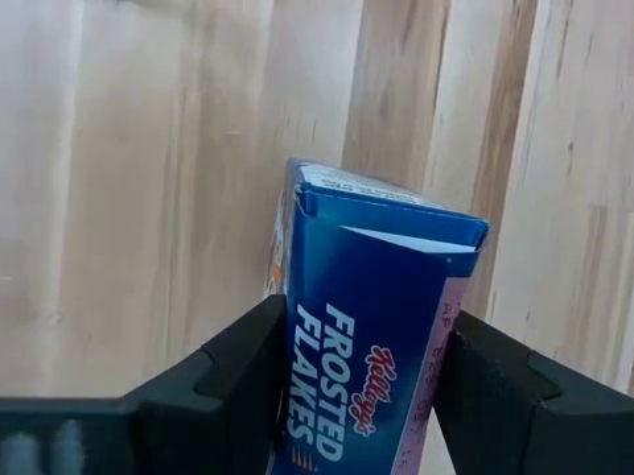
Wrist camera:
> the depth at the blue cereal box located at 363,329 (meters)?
0.079 m
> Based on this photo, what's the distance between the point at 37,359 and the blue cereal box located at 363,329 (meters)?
0.215 m
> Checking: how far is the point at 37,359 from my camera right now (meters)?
0.221 m
